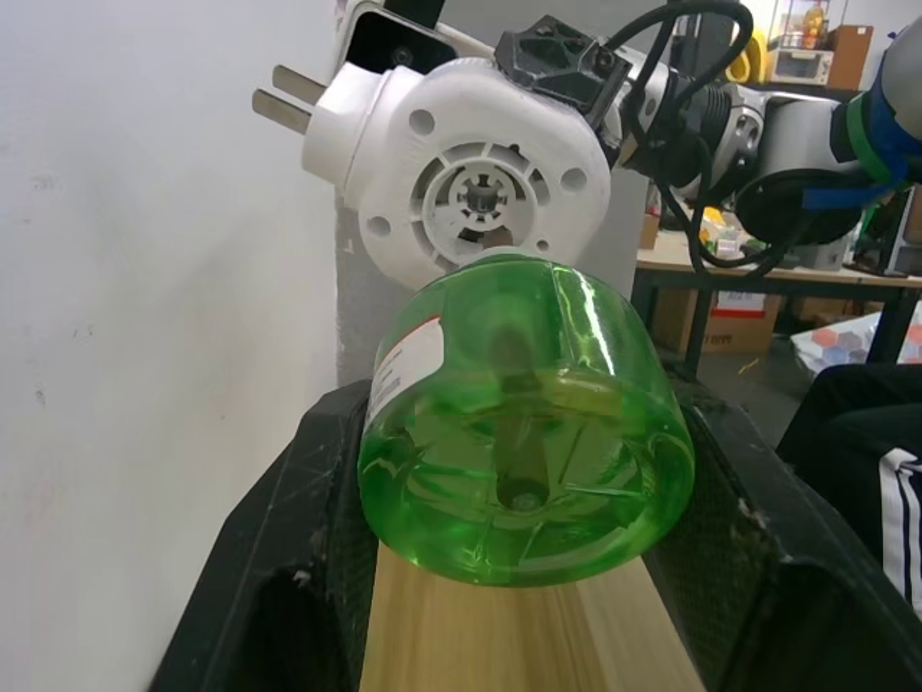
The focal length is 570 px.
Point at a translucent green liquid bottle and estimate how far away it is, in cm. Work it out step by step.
Location: (526, 460)
Endpoints: (372, 397), (692, 453)
Apparent size = √((692 − 372)² + (453 − 397)²) = 325 px
True size ≈ 3.9 cm
Distance = focal length × true size / apparent size = 570 × 3.9 / 325 = 6.8 cm
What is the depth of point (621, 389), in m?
0.06
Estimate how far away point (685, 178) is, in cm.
31.9
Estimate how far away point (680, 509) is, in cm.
7.0
